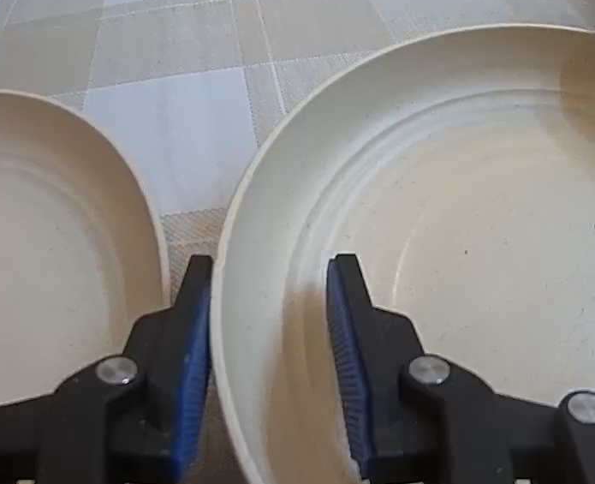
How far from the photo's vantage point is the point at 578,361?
0.141 metres

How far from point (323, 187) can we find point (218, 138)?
6.0 centimetres

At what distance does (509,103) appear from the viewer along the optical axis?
0.186 meters

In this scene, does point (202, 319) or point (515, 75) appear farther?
point (515, 75)

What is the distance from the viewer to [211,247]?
0.172 metres

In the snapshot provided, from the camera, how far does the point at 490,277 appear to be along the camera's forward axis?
156 millimetres

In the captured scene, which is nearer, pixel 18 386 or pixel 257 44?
pixel 18 386

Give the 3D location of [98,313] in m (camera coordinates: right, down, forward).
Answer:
(-0.062, 0.025, 0.157)

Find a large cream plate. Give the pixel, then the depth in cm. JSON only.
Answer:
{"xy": [538, 242], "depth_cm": 16.2}

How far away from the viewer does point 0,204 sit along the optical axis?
17.9 centimetres

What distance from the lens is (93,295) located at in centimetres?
16.1

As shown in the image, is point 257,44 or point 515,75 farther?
point 257,44

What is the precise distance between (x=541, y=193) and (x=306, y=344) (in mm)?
99

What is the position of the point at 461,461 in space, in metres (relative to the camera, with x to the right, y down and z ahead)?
(0.022, 0.030, 0.064)

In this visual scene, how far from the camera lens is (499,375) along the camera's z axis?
139 mm

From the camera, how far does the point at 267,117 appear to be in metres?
0.206

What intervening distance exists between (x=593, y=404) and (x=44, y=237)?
0.171 m

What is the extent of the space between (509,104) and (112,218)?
152 millimetres
